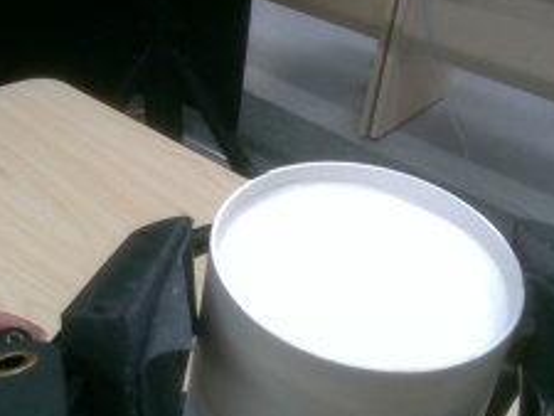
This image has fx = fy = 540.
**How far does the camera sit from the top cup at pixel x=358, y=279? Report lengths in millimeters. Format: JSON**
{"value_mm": 84}

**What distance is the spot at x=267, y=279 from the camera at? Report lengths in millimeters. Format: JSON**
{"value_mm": 82}

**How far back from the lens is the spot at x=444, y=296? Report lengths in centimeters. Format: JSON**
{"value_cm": 8.3}

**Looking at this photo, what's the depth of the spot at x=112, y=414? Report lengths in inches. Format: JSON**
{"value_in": 2.6}

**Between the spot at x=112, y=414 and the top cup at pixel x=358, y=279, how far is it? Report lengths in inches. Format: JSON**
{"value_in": 1.6}

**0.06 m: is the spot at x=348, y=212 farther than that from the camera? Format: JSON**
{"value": true}

